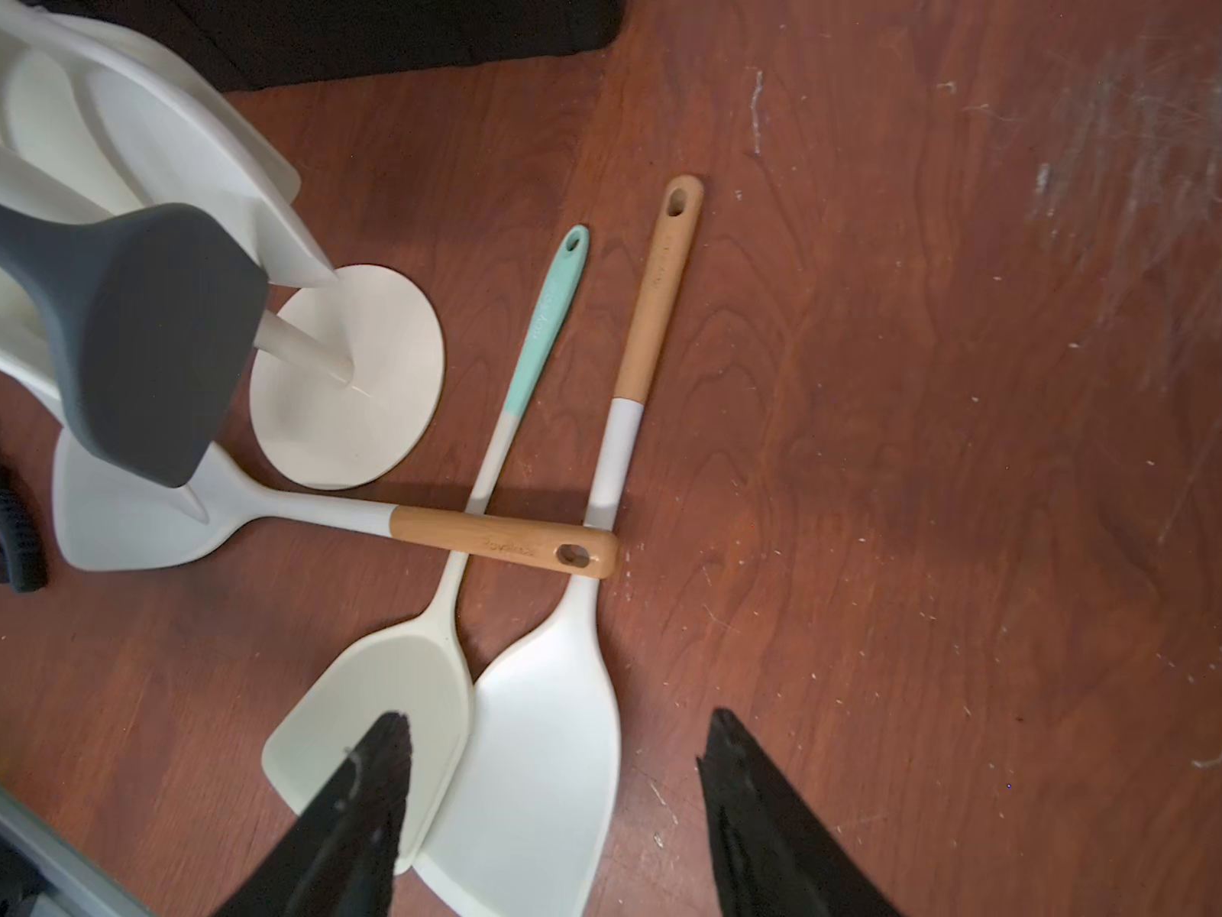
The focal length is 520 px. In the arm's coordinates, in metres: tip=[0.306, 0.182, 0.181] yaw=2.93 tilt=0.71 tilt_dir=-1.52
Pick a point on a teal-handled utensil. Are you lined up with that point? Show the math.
Teal-handled utensil: pixel (402, 670)
Where the gripper would land, going straight down: (635, 638)
Gap right in the picture: about -0.121 m
Gap up in the picture: about -0.018 m
Picture right, in the arm's axes = (cos(yaw), sin(yaw)) = (cos(2.93), sin(2.93)) = (-0.978, 0.210)
Picture up, in the arm's axes = (-sin(yaw), cos(yaw)) = (-0.210, -0.978)
Move = gap right * picture right + gap up * picture up = -0.121 * (-0.978, 0.210) + (-0.018) * (-0.210, -0.978) = (0.122, -0.008) m
Goal = tip + move = (0.306, 0.182) + (0.122, -0.008) = (0.428, 0.174) m
Distance to move = sqrt(0.122^2 + (-0.008)^2) = 0.122 m
Lined up (within 0.02 m)? 0.122 >= 0.02, so no
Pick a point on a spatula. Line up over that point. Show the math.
Spatula: pixel (515, 838)
Where the gripper would land, going straight down: (635, 638)
Gap right in the picture: about -0.053 m
Gap up in the picture: about -0.078 m
Picture right, in the arm's axes = (cos(yaw), sin(yaw)) = (cos(2.93), sin(2.93)) = (-0.978, 0.210)
Picture up, in the arm's axes = (-sin(yaw), cos(yaw)) = (-0.210, -0.978)
Move = gap right * picture right + gap up * picture up = -0.053 * (-0.978, 0.210) + (-0.078) * (-0.210, -0.978) = (0.068, 0.065) m
Goal = tip + move = (0.306, 0.182) + (0.068, 0.065) = (0.374, 0.247) m
Distance to move = sqrt(0.068^2 + 0.065^2) = 0.094 m
Lined up already (within 0.02 m)? 0.094 >= 0.02, so no
